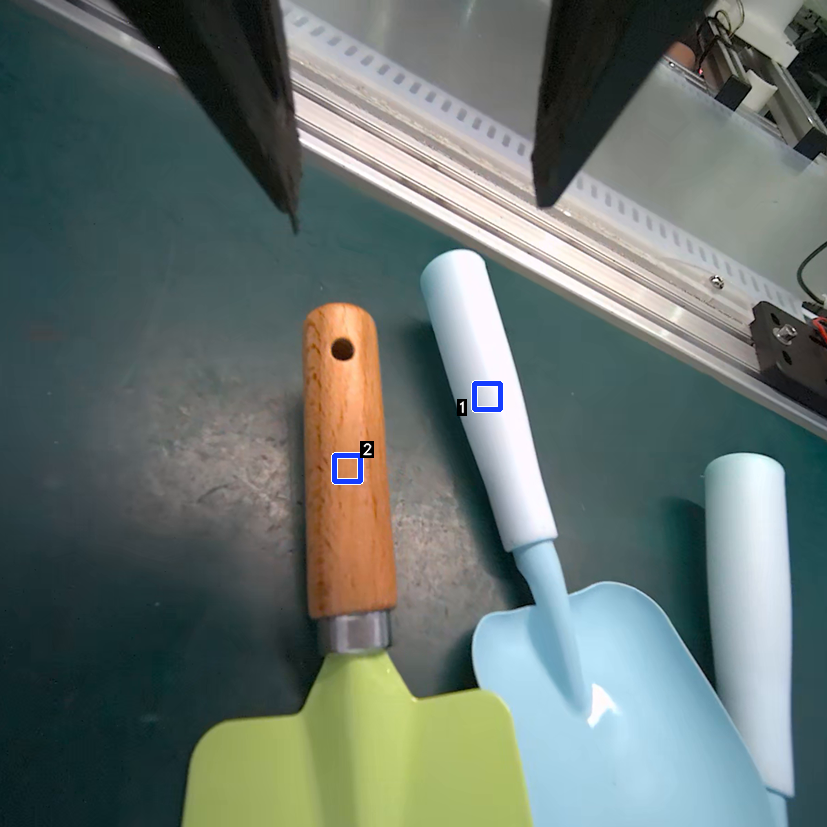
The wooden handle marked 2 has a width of 21 mm.
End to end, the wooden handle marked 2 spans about 77 mm.
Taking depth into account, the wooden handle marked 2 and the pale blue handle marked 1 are 56 mm apart.
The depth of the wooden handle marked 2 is 119 mm.
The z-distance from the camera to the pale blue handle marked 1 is 153 mm.
